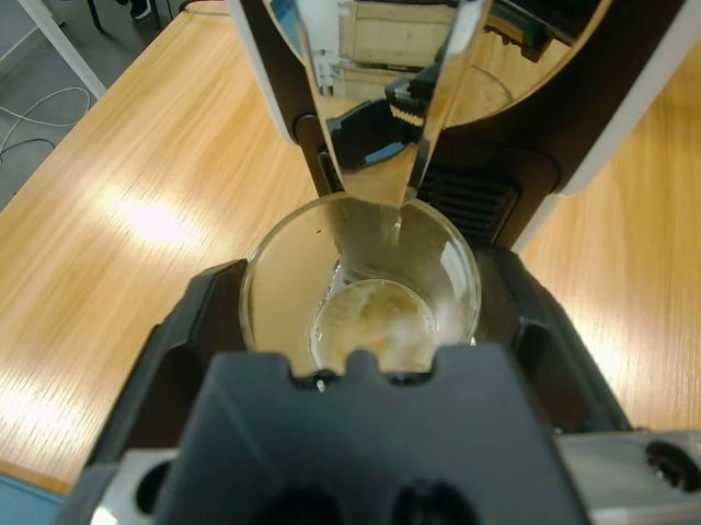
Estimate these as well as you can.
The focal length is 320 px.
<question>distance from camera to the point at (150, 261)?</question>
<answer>Around 24.1 cm.</answer>
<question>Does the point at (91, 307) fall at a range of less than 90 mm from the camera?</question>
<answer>No</answer>
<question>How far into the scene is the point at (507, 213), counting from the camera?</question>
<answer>The depth is 11.1 cm.</answer>
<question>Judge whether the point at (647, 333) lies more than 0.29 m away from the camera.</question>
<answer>No</answer>
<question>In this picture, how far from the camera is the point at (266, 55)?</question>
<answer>Around 8.8 cm.</answer>
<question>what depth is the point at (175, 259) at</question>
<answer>23.9 cm, roughly.</answer>
